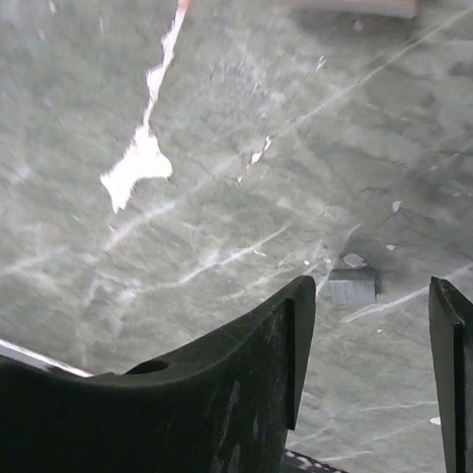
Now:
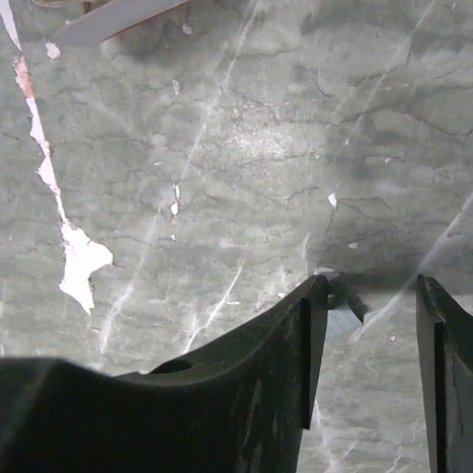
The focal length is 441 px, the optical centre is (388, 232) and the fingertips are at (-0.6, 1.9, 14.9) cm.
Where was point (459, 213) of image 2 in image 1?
out of view
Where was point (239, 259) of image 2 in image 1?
[287, 221]
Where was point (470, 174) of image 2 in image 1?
out of view
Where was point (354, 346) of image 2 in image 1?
[343, 326]
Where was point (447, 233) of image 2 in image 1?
[469, 267]
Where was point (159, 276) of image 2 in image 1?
[205, 205]
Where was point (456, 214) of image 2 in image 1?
out of view
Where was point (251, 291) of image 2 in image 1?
[282, 250]
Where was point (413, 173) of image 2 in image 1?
[470, 213]
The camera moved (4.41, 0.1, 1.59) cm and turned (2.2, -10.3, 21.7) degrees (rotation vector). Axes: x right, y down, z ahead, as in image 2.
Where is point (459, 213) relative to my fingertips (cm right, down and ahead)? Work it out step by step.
In image 1: out of view, so can't triangulate
Depth by eye ≈ 13.8 cm
Right of the camera = (x − centre x) × depth ÷ focal length = (459 − 388) × 13.8 ÷ 441 = 2.2 cm
Down from the camera = (y − centre y) × depth ÷ focal length = (213 − 232) × 13.8 ÷ 441 = -0.6 cm
Offset = (right, down, depth) − fingertips = (2.2, -0.6, 13.8) − (-0.6, 1.9, 14.9) = (2.8, -2.5, -1.1) cm
Would closing now pinch that exact spot? no
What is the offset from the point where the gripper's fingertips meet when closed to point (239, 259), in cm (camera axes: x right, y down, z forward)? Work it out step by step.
In image 1: (287, 221)
Lens distortion: small
With the camera's turn undone = (287, 221) rotated by (-2.2, 10.3, -21.7) degrees = (372, 260)
Parallax in x = 372 − 239 = 133 px
Pixels from centre = 372 − 388 = -16 px
Depth = (focal length × move right − pixels from centre × move ahead) ÷ parallax = (441 × 4.41 − (-16) × 1.59) ÷ 133 = (1944.81 − (-25.44)) ÷ 133 = 1970.25 ÷ 133 = 14.8 cm
Right of the camera = (x − centre x) × depth ÷ focal length = (239 − 388) × 14.8 ÷ 441 = -5.0 cm
Down from the camera = (y − centre y) × depth ÷ focal length = (259 − 232) × 14.8 ÷ 441 = 0.9 cm
Offset = (right, down, depth) − fingertips = (-5.0, 0.9, 14.8) − (-0.6, 1.9, 14.9) = (-4.4, -1.0, -0.1) cm
Would closing now pinch that exact spot? maybe
